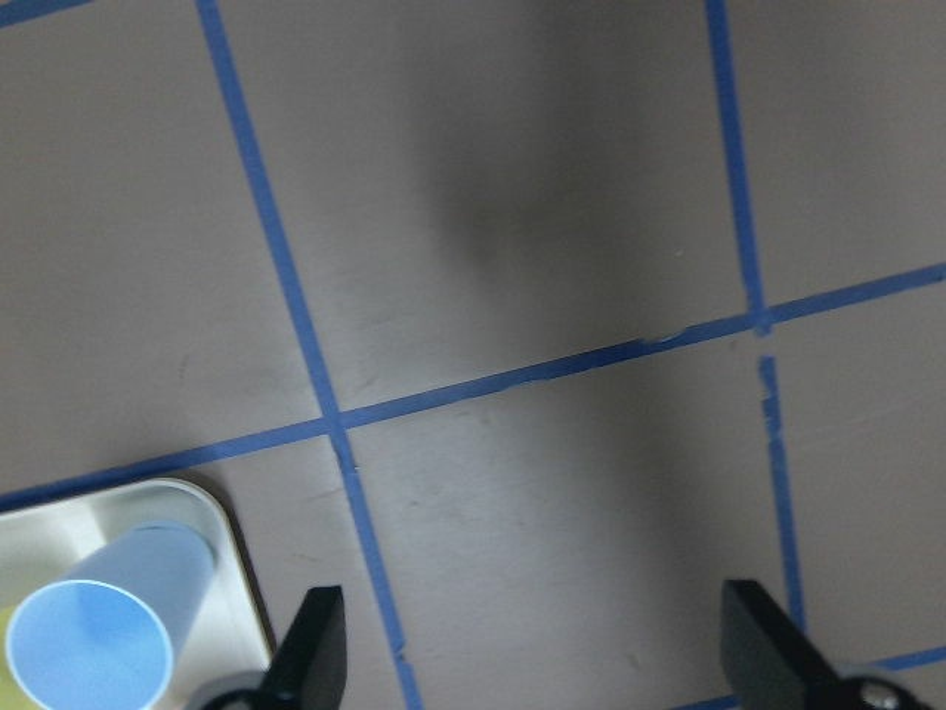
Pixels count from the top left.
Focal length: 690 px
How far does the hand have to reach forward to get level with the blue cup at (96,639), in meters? approx. 0.172 meters
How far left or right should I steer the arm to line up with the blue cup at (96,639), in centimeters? left 20.6 centimeters
